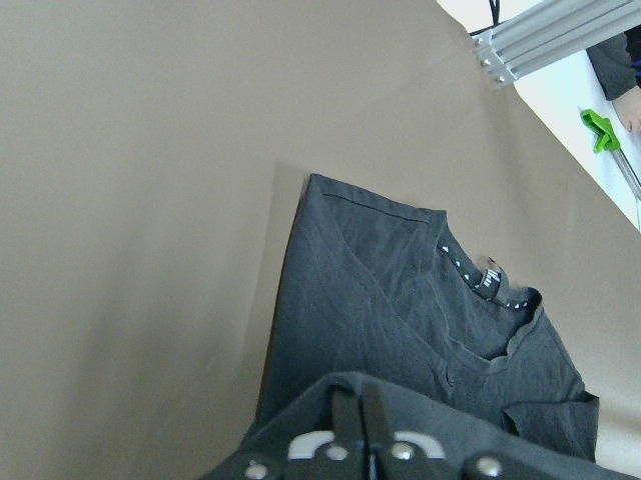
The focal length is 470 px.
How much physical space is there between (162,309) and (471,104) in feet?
1.47

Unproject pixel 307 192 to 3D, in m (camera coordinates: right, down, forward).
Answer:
(-0.010, -0.038, 0.359)

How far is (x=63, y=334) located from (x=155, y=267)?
63mm

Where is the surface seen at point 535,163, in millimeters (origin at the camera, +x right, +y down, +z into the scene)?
(288, -106, 626)

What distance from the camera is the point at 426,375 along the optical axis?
37.9 centimetres

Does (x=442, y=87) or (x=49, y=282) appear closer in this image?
(x=49, y=282)

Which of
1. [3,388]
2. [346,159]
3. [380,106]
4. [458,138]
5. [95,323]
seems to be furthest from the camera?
[458,138]

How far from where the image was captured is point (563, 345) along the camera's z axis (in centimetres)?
55.5

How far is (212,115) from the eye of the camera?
32.9 centimetres

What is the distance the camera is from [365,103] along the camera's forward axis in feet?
1.44

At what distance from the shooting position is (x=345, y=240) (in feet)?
1.19

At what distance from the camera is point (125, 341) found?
0.26 meters

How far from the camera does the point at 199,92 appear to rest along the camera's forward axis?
32.4 cm

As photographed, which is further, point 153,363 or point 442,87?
point 442,87

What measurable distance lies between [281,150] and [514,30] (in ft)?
1.14

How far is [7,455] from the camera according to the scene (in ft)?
0.71

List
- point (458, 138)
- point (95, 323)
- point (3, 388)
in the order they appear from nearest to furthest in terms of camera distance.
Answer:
point (3, 388) → point (95, 323) → point (458, 138)

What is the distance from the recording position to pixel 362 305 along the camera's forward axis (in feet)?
1.17

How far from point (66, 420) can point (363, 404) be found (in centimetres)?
18.4

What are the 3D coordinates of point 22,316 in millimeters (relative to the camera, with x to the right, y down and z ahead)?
(-149, 37, 232)

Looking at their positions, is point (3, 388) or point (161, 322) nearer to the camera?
point (3, 388)

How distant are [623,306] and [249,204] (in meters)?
0.69

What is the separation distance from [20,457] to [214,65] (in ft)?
0.87
